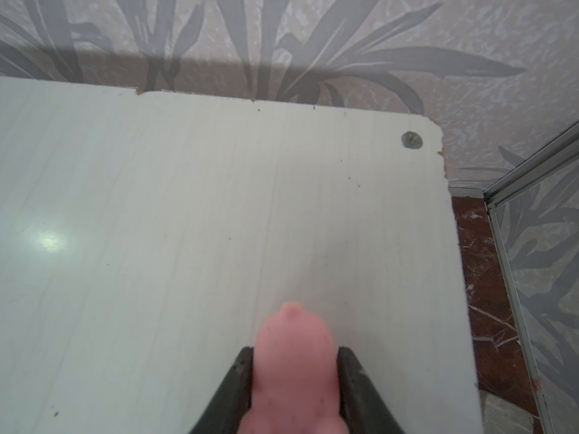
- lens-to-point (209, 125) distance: 0.152 m
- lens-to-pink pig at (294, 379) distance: 0.076 m
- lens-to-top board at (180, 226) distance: 0.128 m
